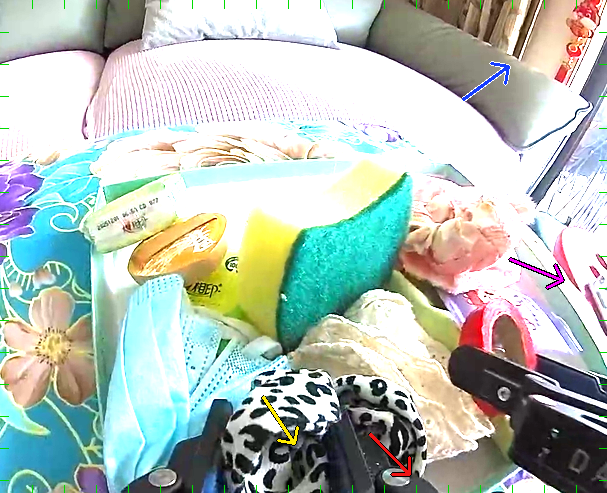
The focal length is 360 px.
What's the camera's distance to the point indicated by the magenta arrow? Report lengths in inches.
10.9 inches
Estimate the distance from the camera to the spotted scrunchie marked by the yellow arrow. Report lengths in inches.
3.5 inches
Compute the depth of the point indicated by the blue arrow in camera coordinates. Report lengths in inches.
27.9 inches
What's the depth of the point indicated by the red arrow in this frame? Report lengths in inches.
2.7 inches
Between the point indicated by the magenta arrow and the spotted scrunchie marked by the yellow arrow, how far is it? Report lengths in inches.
12.3 inches
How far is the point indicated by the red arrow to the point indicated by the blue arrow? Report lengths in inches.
37.5 inches
